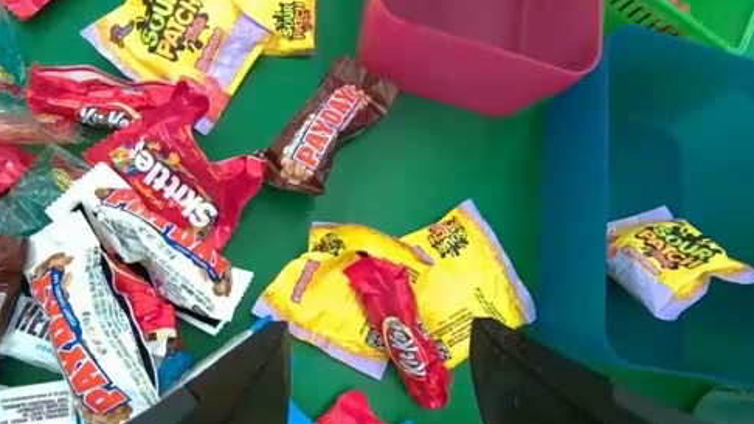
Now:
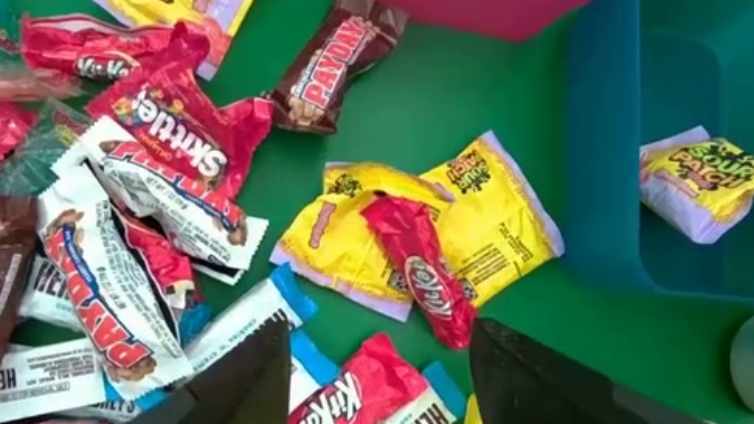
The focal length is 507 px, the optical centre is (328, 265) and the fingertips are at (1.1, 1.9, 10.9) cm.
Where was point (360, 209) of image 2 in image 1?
[343, 267]
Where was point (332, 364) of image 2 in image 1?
[307, 418]
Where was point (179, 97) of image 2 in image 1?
[175, 150]
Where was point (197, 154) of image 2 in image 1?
[189, 205]
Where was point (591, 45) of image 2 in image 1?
[566, 127]
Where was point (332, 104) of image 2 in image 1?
[322, 166]
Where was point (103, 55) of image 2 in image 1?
[105, 105]
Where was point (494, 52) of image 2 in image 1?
[476, 126]
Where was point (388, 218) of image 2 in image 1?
[369, 278]
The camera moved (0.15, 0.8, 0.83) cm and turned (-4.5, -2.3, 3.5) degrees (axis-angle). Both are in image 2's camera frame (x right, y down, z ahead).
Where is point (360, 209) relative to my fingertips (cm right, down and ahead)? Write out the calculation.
Match in image 1: (343, 267)
Lens distortion: small
Without the rotation = (343, 267) rotated by (4.5, 2.3, -3.5) degrees = (362, 226)
Shift in y = 226 - 209 = 17 px
Pixels from centre = 226 - 265 = -39 px
Depth = (focal length × move down - pixels from centre × move ahead) / shift = (507 × 0.8 - (-39) × 0.83) / 17 = (405.6 - (-32.37)) / 17 = 437.97 / 17 = 25.8 cm
Right of the camera = (x - centre x) × depth / focal length = (360 - 328) × 25.8 / 507 = 1.6 cm
Down from the camera = (y - centre y) × depth / focal length = (209 - 265) × 25.8 / 507 = -2.8 cm
From the fingertips = (right, down, depth) - fingertips = (1.6, -2.8, 25.8) - (1.1, 1.9, 10.9) = (0.5, -4.7, 14.9) cm
Between the fingers? no
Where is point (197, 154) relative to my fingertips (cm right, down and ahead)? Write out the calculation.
Match in image 1: (189, 205)
Lens distortion: small
Without the rotation = (189, 205) rotated by (4.5, 2.3, -3.5) degrees = (205, 173)
Shift in y = 173 - 154 = 19 px
Pixels from centre = 173 - 265 = -92 px
Depth = (focal length × move down - pixels from centre × move ahead) / shift = (507 × 0.8 - (-92) × 0.83) / 19 = (405.6 - (-76.36)) / 19 = 481.96 / 19 = 25.4 cm
Right of the camera = (x - centre x) × depth / focal length = (197 - 328) × 25.4 / 507 = -6.6 cm
Down from the camera = (y - centre y) × depth / focal length = (154 - 265) × 25.4 / 507 = -5.6 cm
From the fingertips = (right, down, depth) - fingertips = (-6.6, -5.6, 25.4) - (1.1, 1.9, 10.9) = (-7.7, -7.5, 14.5) cm
Between the fingers? no
